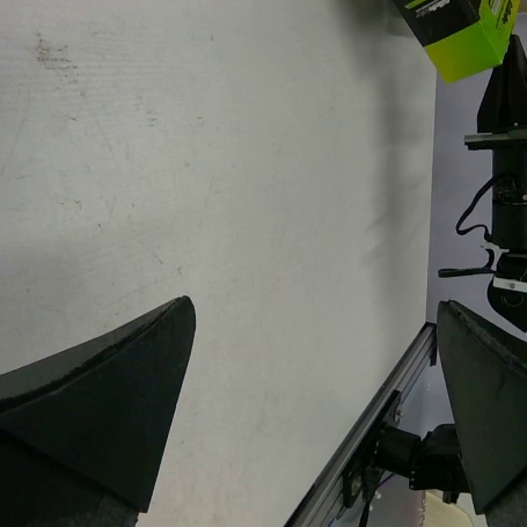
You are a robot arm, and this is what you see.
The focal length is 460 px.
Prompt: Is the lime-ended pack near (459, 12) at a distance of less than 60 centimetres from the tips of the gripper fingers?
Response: Yes

